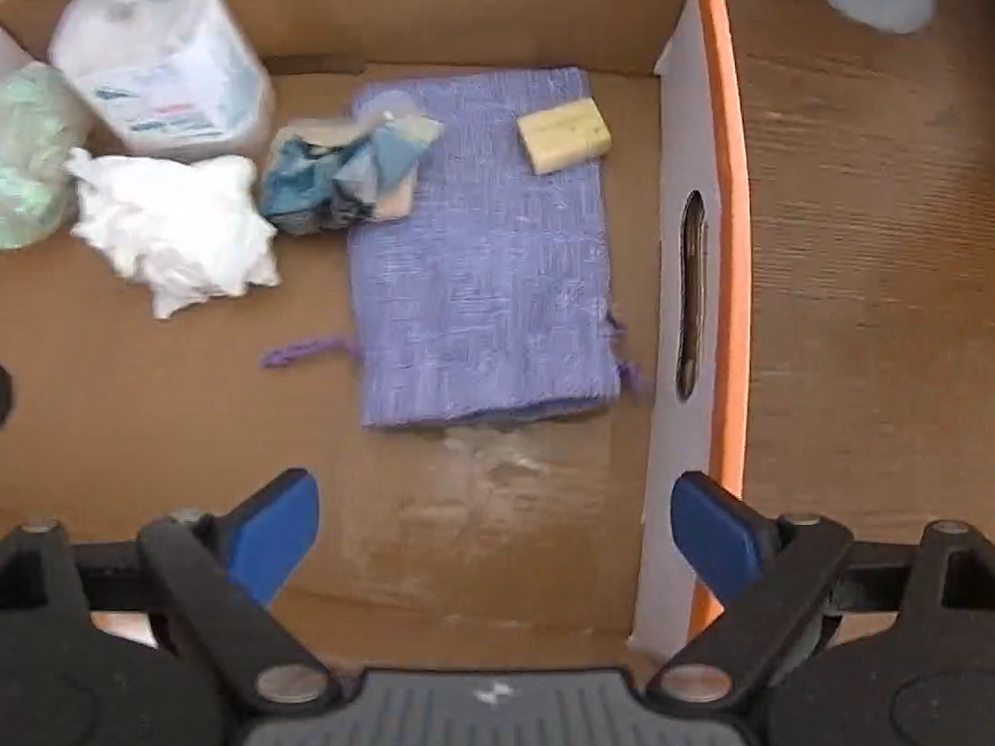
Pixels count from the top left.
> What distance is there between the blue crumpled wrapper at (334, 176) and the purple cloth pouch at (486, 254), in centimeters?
The distance is about 6.2 centimeters.
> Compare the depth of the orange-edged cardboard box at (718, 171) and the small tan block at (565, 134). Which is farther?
The small tan block is deeper.
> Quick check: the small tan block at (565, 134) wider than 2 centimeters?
yes
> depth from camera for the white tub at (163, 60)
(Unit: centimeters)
It's about 20.4 centimeters away.
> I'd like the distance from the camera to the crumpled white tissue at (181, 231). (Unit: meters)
Depth: 0.234 meters.
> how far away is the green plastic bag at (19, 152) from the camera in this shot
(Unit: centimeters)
Its depth is about 23.0 centimeters.
